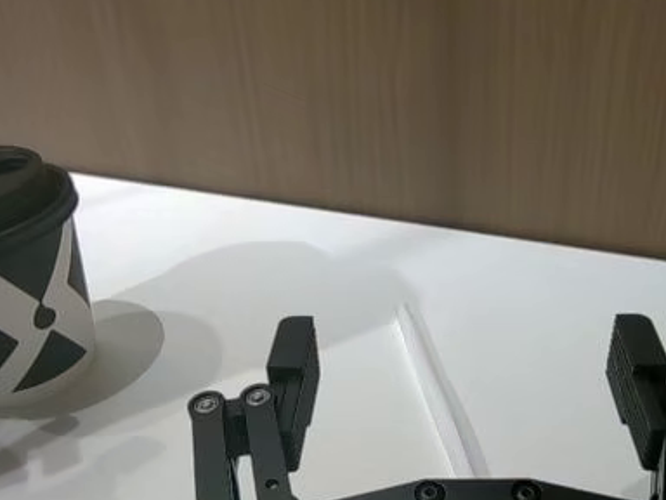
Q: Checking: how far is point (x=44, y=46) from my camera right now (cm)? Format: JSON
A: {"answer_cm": 52.4}
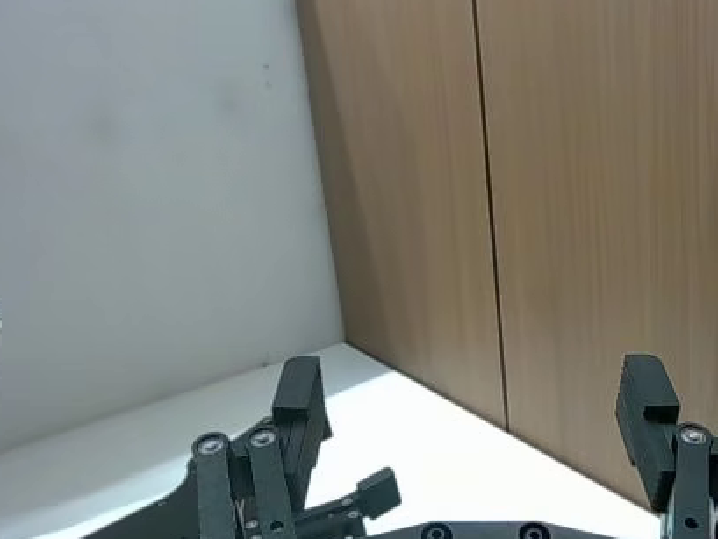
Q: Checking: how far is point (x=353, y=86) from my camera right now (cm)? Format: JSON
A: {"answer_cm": 80.7}
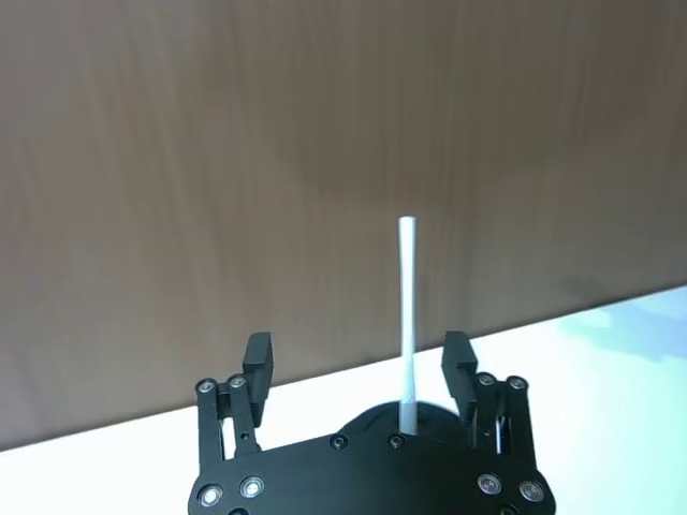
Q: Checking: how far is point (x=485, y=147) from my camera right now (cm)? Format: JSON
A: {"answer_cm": 37.1}
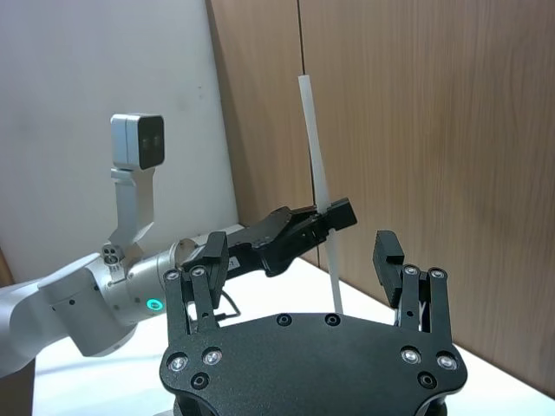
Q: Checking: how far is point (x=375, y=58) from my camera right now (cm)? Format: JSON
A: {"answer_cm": 44.8}
